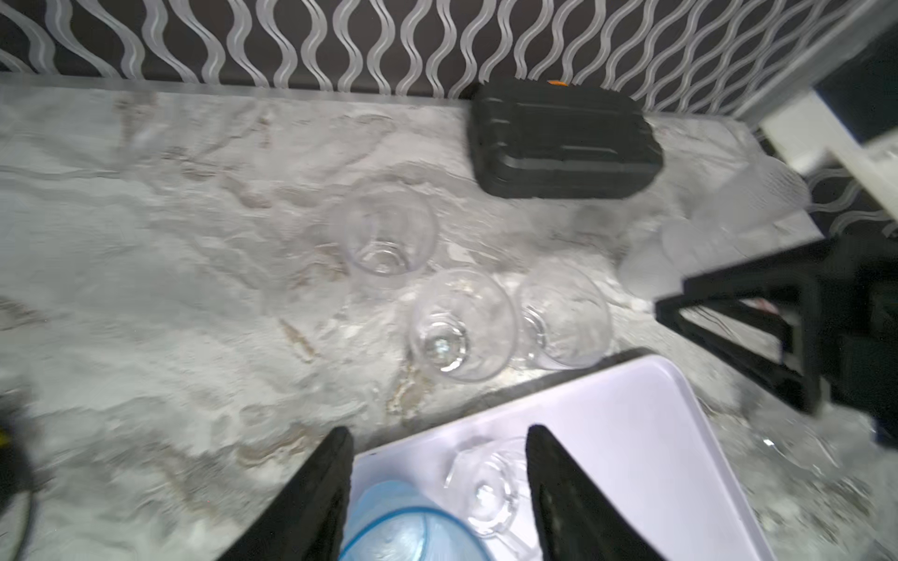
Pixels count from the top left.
Compute the displacement from the fingertips to the black case at (559,145) in the end-effector frame. (Unit: centimetres) Reply in plain English.
The three-part move needed to put the fingertips on the black case at (559,145) is 13.8 centimetres to the right, 3.8 centimetres up and 32.8 centimetres forward.

